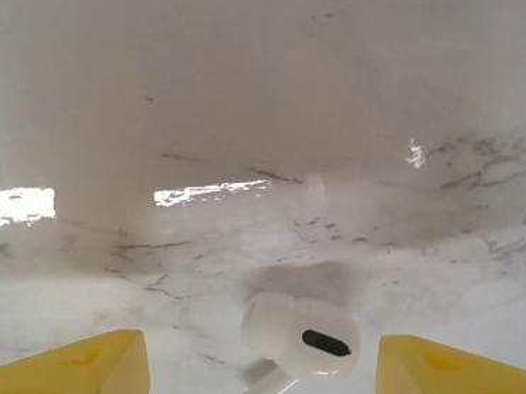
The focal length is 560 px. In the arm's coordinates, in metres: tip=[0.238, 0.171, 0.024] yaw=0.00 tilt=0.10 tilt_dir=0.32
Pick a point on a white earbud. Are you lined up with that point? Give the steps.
White earbud: pixel (306, 335)
Spot straight below the gripper: (255, 292)
Offset right in the image ≈ 0.009 m
Offset up in the image ≈ -0.005 m
Image right, in the arm's axes = (cos(yaw), sin(yaw)) = (cos(0.00), sin(0.00)) = (1.000, 0.000)
Image up, in the arm's axes = (-sin(yaw), cos(yaw)) = (0.000, 1.000)
Move = offset right · image right + offset up · image up = 0.009 · (1.000, 0.000) + (-0.005) · (0.000, 1.000) = (0.009, -0.005) m
Goal = tip + move = (0.238, 0.171) + (0.009, -0.005) = (0.247, 0.166) m
Distance to move = √(0.009² + (-0.005)²) = 0.010 m
Lined up (within 0.02 m)? 0.010 < 0.02, so yes
